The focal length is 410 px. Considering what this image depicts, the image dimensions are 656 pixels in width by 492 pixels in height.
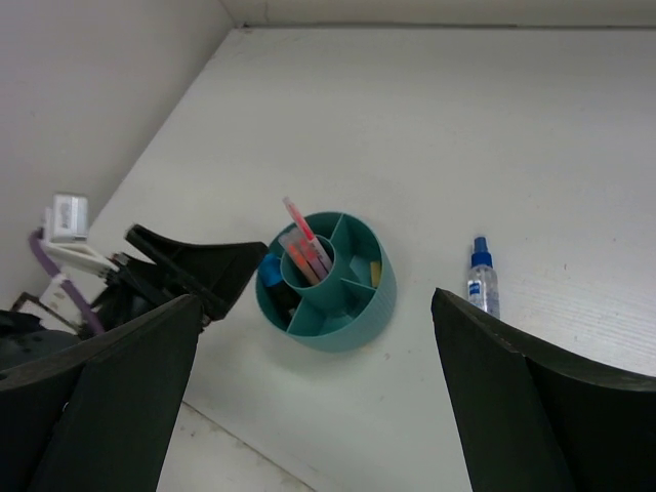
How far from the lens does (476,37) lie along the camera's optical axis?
25.28 inches

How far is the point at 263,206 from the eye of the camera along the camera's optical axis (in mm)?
634

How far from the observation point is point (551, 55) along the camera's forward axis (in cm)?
57.4

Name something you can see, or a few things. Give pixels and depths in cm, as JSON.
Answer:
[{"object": "organizer", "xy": [333, 285], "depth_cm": 41.3}]

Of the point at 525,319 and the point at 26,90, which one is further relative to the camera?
the point at 26,90

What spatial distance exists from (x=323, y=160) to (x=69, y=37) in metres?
0.49

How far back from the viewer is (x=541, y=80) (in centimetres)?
56.1

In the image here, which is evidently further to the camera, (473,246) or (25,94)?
(25,94)

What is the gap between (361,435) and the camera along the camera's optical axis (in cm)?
43.4

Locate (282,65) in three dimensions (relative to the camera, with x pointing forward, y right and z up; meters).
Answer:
(0.787, -0.093, 0.359)

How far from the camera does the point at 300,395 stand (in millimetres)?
477

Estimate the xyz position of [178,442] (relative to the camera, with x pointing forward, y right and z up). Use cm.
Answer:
(50.3, -18.9, -24.2)

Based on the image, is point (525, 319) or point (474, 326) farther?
point (525, 319)

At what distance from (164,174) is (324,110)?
324 mm

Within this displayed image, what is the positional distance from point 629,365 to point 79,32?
92.9cm

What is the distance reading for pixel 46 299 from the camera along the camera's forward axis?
71.0 cm

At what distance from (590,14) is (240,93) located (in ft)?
1.94

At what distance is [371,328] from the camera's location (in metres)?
0.43
